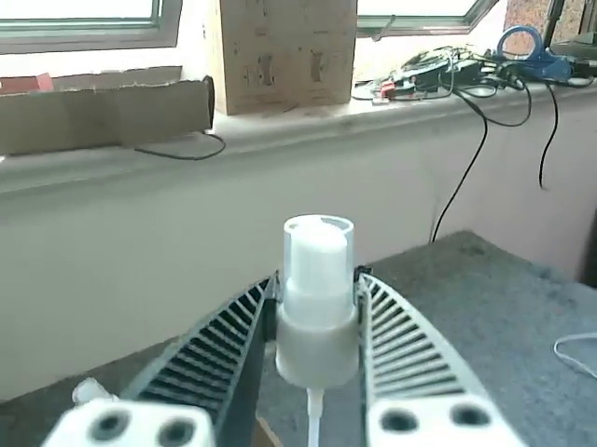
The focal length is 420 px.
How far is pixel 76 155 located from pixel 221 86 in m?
0.20

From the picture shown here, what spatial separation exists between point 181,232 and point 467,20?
120.8cm

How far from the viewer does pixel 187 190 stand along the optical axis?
47.7 centimetres

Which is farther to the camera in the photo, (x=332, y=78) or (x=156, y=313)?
(x=332, y=78)

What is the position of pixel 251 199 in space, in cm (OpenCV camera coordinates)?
(-5.9, -2.9, 52.8)

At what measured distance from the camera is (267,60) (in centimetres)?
51.8

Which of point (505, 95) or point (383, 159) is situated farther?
point (505, 95)

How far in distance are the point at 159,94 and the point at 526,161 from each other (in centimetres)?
73.0

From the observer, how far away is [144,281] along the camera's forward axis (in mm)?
491

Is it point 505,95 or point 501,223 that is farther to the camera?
point 501,223

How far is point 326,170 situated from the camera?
0.57 metres

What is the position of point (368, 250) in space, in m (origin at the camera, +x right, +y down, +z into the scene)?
(0.115, 0.044, 0.682)

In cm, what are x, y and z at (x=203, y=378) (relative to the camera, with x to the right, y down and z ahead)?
(-2.1, 3.4, 9.2)

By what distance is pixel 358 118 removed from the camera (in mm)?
547

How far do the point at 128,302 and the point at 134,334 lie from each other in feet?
0.15

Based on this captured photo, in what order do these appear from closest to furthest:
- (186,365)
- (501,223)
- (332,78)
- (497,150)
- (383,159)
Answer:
(186,365), (332,78), (383,159), (497,150), (501,223)

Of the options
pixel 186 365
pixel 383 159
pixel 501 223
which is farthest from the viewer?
pixel 501 223

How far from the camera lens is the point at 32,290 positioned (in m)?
0.43

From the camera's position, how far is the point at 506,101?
701 millimetres

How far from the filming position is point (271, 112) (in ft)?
1.77

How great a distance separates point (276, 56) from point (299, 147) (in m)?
0.12

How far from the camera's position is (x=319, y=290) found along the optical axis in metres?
0.12

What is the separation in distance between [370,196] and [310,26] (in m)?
0.25
